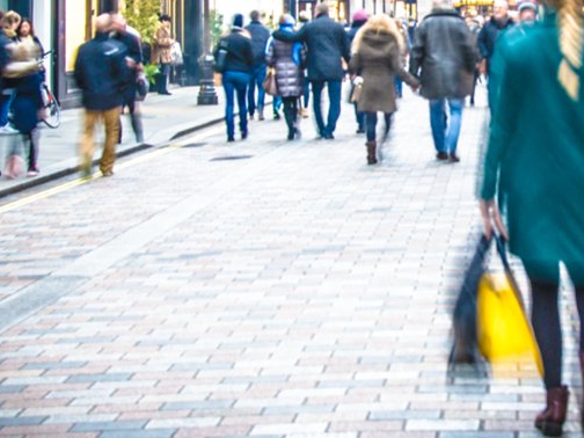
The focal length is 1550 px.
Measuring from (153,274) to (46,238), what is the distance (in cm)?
236

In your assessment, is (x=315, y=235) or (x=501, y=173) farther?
(x=315, y=235)

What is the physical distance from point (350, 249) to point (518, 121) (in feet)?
17.9

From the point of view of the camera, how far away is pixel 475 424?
5967 millimetres

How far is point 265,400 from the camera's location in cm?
653

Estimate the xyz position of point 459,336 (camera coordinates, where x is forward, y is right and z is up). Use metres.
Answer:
(5.74, 0.62, -0.44)

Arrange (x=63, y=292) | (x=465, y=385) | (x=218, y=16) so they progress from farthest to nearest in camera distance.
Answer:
(x=218, y=16), (x=63, y=292), (x=465, y=385)

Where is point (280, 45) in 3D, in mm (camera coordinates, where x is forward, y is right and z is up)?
(23510, -168, 2627)

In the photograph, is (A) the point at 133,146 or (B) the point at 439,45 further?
(A) the point at 133,146

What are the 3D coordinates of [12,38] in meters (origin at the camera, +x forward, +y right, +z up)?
(18.73, -3.35, 2.16)

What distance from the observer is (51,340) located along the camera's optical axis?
8128mm

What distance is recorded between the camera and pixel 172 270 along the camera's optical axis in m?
10.5

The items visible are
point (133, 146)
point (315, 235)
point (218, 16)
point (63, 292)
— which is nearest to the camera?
point (63, 292)

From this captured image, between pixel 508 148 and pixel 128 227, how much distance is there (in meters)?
7.48

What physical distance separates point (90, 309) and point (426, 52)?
366 inches

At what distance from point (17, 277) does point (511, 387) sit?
184 inches

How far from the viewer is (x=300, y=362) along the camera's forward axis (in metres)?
7.29

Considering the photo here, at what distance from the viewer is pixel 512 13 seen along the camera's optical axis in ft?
88.4

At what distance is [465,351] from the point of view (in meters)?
5.71

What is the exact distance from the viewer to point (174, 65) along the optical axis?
38.2m

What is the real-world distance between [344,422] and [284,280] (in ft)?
12.3

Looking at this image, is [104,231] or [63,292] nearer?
[63,292]

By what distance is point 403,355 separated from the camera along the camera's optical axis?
7.35 m
